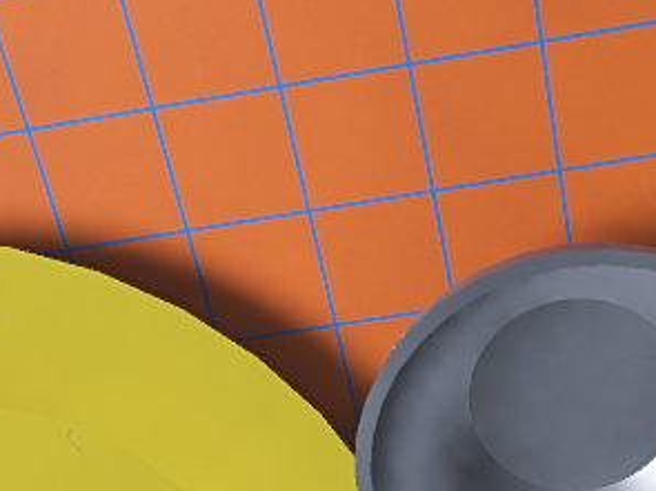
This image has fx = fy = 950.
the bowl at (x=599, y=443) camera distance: 0.203 m.
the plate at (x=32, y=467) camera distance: 0.225 m.
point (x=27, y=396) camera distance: 0.216 m.
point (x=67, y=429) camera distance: 0.220 m.
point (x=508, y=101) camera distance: 0.185 m.
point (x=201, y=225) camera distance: 0.204 m.
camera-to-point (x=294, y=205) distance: 0.199 m.
